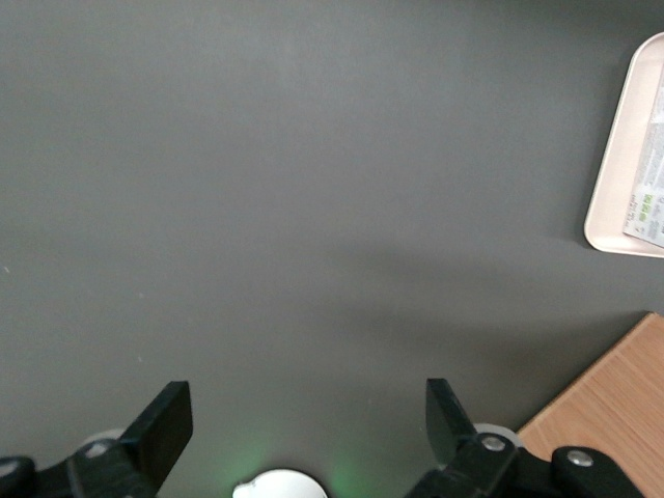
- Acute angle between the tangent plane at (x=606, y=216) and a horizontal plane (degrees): 0
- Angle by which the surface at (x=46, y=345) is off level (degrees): 0
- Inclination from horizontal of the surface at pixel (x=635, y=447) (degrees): 86
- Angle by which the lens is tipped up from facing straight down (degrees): 16
